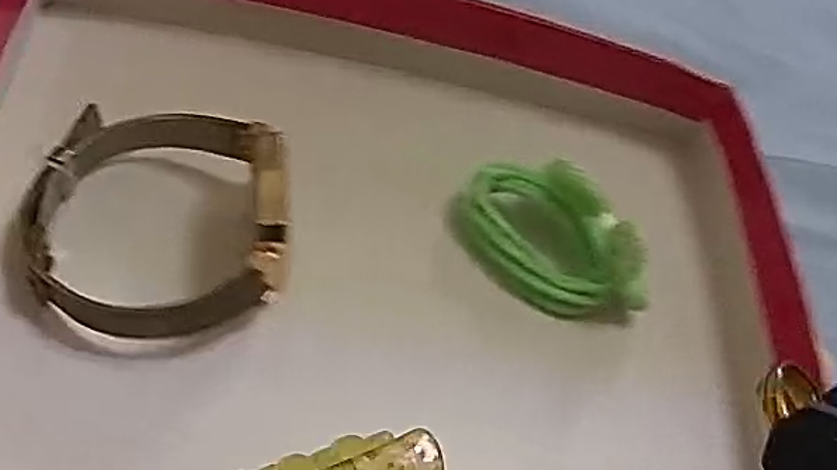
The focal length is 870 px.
> Would a hand coming straight in from the left edge of the frame pass the watch's horizontal position before reaching the green scrunchie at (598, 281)'s?
yes
> Suppose something hits the watch on the side opposite the green scrunchie. Does the watch move left or right in the image?
right
